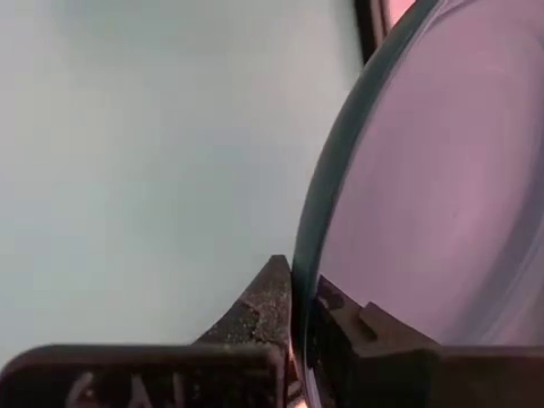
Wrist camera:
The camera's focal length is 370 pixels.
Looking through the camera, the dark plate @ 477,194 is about fifteen centimetres away.
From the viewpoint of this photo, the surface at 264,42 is twenty-four centimetres away.
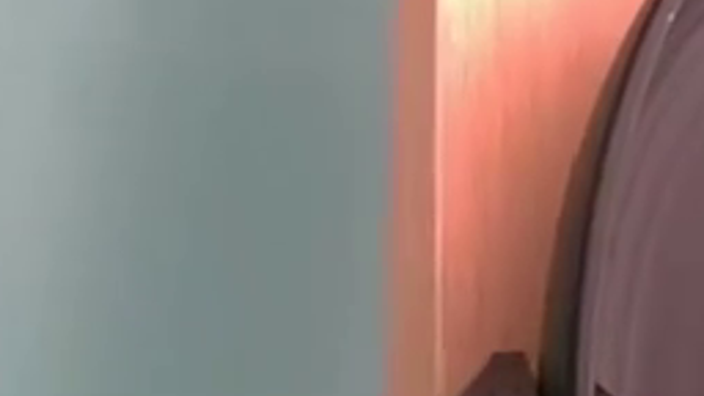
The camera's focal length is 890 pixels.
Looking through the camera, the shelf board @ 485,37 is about thirteen centimetres away.
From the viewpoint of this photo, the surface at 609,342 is eleven centimetres away.
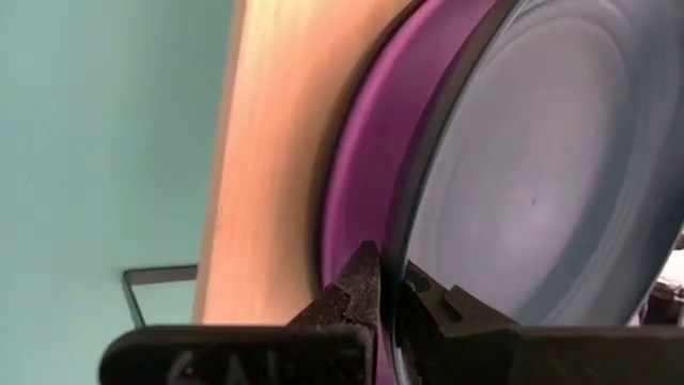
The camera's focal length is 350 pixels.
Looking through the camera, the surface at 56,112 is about twenty centimetres away.
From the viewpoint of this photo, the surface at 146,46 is twenty-two centimetres away.
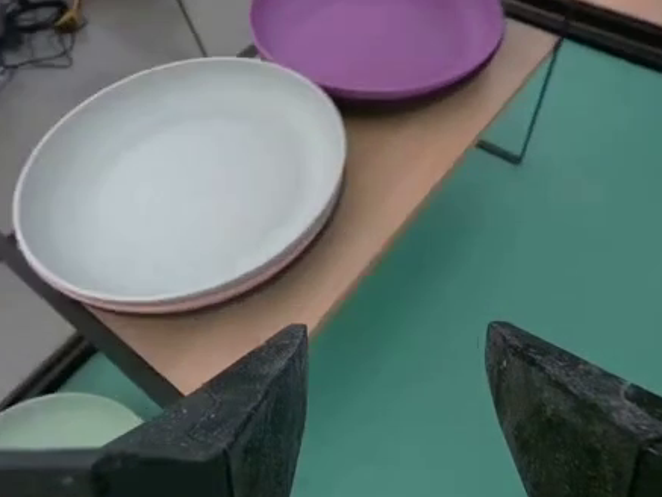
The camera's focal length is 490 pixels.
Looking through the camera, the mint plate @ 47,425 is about forty centimetres away.
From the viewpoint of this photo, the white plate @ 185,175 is thirty-three centimetres away.
